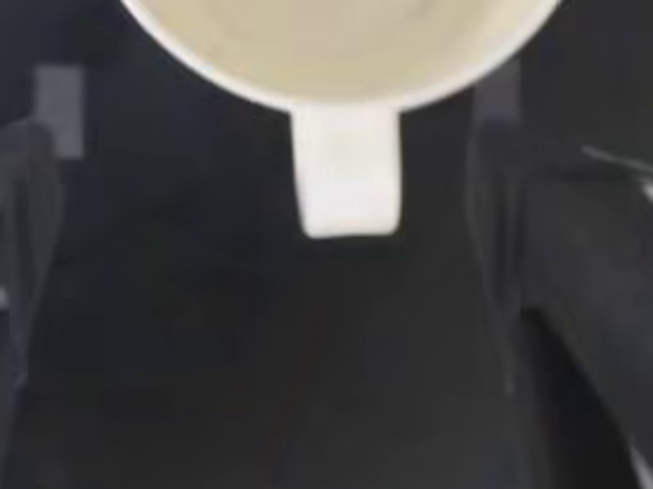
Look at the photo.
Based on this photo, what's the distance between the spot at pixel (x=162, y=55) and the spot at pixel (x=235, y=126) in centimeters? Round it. ~2 cm
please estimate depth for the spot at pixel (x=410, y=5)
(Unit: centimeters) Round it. About 31 cm from the camera.
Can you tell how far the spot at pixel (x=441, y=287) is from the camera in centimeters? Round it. I'd estimate 31 cm.
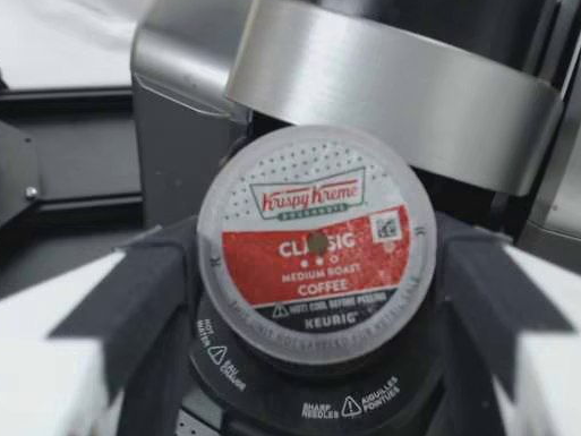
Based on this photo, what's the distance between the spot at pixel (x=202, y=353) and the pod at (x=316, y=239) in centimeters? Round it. ~13 cm
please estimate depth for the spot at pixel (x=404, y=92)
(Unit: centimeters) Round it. About 19 cm from the camera.
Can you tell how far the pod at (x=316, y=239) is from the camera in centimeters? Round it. I'd estimate 11 cm.
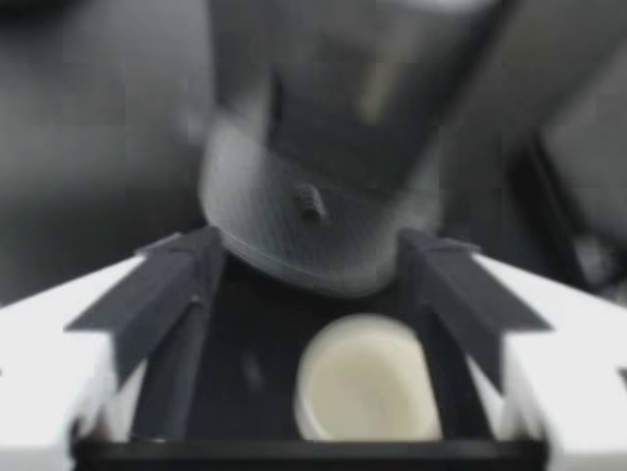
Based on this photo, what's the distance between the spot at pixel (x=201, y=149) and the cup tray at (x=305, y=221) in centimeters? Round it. ~11 cm
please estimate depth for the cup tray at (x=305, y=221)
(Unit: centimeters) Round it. About 45 cm from the camera.
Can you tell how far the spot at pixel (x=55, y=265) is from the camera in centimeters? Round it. I'd estimate 43 cm.
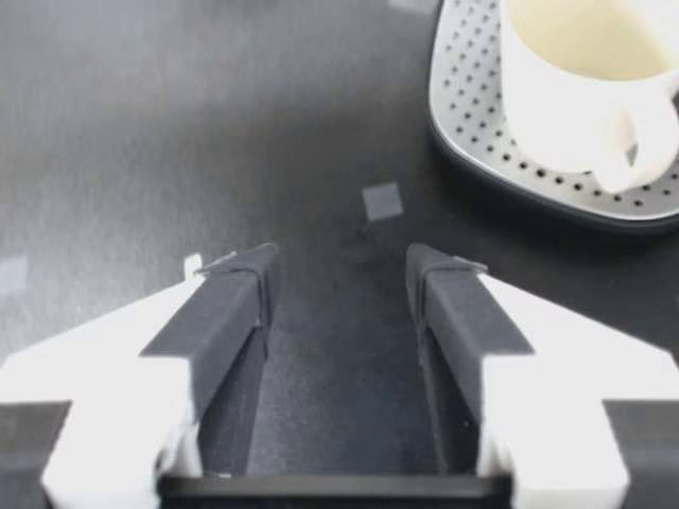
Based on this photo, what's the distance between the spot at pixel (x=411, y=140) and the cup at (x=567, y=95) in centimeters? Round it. ~13 cm
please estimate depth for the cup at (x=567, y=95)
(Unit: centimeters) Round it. About 26 cm from the camera.
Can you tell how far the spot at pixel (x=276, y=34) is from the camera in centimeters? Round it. I'd estimate 41 cm.
